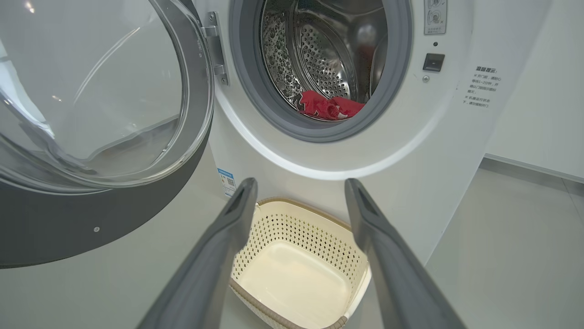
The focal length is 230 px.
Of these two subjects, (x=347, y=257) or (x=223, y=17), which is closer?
(x=223, y=17)

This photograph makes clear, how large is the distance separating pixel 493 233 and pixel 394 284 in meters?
0.766

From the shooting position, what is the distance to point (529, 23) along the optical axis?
0.202m

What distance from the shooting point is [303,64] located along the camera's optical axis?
69.9cm

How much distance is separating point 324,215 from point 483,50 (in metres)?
0.367

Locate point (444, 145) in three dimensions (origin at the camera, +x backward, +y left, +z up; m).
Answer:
(-0.299, -0.208, 0.022)

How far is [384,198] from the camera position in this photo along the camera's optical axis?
1.291 feet

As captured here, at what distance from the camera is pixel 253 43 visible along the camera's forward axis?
0.446 metres

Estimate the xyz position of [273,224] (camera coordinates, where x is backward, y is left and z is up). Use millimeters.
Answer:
(-549, 41, -152)

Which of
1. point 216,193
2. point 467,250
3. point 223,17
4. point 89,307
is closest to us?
point 223,17

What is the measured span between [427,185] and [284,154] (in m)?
0.275

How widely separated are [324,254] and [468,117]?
389 mm

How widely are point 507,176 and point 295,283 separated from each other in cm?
85.3

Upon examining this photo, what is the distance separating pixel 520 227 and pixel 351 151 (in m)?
0.612

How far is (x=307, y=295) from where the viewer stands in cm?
46.6

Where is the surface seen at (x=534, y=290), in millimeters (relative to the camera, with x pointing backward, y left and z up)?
(-460, -543, -287)

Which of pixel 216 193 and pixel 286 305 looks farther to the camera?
pixel 216 193

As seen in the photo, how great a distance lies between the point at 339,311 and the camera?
1.416 ft

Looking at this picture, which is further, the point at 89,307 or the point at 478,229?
the point at 478,229

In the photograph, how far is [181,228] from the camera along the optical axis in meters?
0.630

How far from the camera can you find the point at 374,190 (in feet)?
1.289

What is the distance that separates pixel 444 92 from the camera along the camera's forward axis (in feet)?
0.915

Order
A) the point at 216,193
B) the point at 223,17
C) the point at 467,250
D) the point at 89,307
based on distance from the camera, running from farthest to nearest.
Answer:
the point at 216,193 > the point at 467,250 > the point at 89,307 > the point at 223,17
